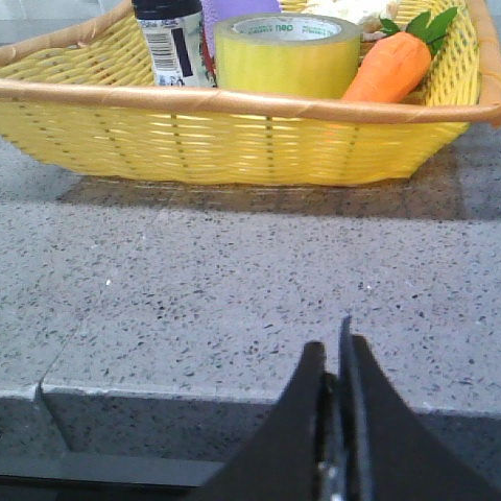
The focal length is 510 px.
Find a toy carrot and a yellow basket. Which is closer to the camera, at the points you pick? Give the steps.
Toy carrot: at (396, 65), depth ≈ 33.7 cm
Yellow basket: at (80, 104), depth ≈ 24.5 cm
Comparison: 24.5 < 33.7
Answer: yellow basket
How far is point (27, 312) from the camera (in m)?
0.22
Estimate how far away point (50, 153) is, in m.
0.29
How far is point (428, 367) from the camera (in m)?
0.19
